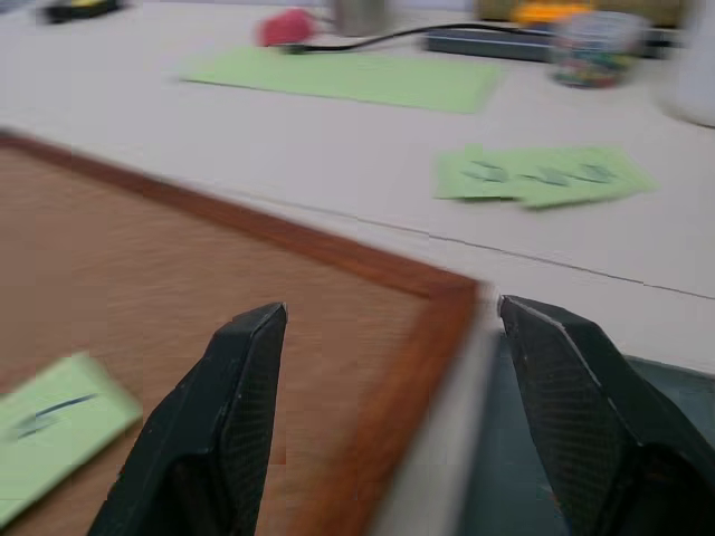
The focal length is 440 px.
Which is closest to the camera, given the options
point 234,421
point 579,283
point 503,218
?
point 234,421

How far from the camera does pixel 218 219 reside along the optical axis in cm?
23.3

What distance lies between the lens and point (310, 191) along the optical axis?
26.5 centimetres

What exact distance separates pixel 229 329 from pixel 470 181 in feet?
0.69

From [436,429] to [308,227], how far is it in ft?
0.38

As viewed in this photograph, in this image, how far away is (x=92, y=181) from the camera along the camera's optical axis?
0.28m

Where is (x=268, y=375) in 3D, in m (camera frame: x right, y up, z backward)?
(-0.016, -0.020, -0.084)

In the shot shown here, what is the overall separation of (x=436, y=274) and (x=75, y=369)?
0.495 feet

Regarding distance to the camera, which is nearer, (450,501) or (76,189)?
(450,501)

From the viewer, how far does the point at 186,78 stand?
1.397ft

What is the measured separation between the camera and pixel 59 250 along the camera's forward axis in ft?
0.74

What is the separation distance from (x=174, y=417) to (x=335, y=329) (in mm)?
115

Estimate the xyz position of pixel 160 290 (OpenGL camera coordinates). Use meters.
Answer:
(-0.087, -0.010, -0.199)

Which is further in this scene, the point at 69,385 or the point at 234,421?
the point at 69,385

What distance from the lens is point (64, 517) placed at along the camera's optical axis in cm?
13.2

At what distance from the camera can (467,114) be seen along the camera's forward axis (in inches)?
12.91

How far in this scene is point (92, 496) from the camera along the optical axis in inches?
5.33

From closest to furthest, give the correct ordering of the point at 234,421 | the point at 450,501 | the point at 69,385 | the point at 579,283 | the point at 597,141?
1. the point at 234,421
2. the point at 450,501
3. the point at 69,385
4. the point at 579,283
5. the point at 597,141

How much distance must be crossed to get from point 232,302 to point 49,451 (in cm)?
8.2

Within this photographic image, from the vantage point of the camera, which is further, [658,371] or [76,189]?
[76,189]

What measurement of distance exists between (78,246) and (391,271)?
0.16m

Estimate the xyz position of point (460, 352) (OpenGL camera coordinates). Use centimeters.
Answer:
(4.1, -3.2, -16.8)

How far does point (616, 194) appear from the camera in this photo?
0.24 meters
